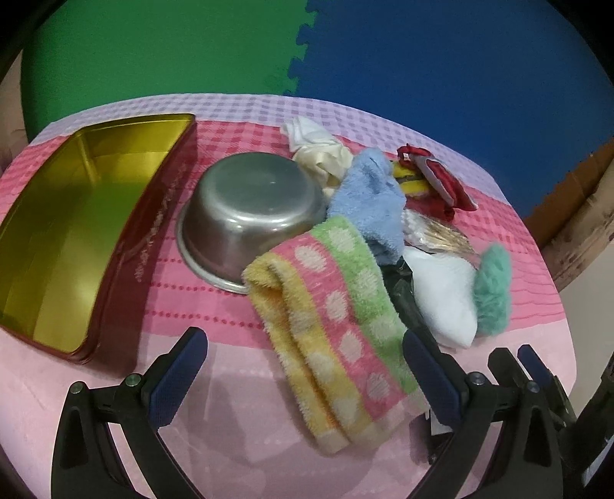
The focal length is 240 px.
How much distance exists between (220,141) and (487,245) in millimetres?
385

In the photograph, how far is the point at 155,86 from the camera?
30.3 cm

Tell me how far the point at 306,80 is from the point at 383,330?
45.0 centimetres

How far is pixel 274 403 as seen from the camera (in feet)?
0.382

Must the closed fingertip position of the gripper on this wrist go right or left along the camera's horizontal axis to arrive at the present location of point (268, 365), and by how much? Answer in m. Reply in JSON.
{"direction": "left", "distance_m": 0.021}

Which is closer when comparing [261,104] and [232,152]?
[232,152]

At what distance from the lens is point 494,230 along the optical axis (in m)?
0.295

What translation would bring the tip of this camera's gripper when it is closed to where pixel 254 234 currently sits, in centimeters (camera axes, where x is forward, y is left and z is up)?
(0.5, 2.9, 5.0)

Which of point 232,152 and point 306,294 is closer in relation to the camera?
point 306,294

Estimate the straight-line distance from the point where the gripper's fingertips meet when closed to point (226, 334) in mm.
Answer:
48

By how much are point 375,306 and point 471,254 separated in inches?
7.30

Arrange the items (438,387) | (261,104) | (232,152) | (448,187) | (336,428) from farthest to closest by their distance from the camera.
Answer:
(261,104)
(232,152)
(448,187)
(336,428)
(438,387)

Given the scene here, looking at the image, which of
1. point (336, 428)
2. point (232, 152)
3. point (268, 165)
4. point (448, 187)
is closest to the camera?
point (336, 428)

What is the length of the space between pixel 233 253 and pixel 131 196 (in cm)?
13.6

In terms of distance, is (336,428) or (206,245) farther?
(206,245)

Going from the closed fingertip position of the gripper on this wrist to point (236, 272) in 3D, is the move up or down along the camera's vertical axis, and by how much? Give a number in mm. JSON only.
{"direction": "up", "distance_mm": 28}

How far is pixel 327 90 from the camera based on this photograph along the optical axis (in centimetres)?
37.0

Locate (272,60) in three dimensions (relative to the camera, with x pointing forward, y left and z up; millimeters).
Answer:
(313, 60, 366)

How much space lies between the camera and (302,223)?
5.85 inches

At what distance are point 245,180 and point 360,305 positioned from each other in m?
0.109

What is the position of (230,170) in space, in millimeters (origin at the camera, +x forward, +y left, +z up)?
(154, 53, 64)

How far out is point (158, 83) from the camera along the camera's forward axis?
299mm

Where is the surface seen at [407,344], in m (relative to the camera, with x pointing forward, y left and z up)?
(0.097, -0.047, -0.038)

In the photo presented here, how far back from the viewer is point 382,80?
34.1 cm

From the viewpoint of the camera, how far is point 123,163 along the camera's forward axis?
0.188m

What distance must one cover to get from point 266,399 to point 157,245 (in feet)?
0.415

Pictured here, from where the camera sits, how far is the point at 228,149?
9.44 inches
